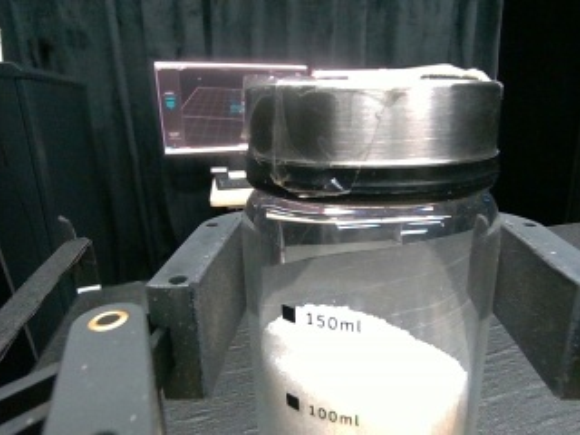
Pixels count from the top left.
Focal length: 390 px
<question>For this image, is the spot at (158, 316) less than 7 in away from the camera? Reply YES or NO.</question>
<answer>YES</answer>
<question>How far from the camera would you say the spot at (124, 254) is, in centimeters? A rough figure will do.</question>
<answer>Maybe 216 cm.</answer>
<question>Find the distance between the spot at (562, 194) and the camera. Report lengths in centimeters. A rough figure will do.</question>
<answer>The spot at (562, 194) sits about 117 cm away.</answer>
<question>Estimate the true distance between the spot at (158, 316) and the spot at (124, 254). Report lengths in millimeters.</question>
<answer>Around 2258 mm.</answer>
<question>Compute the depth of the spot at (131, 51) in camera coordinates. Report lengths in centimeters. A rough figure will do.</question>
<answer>Estimated at 195 cm.</answer>
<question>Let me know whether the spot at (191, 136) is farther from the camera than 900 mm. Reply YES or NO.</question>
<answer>YES</answer>
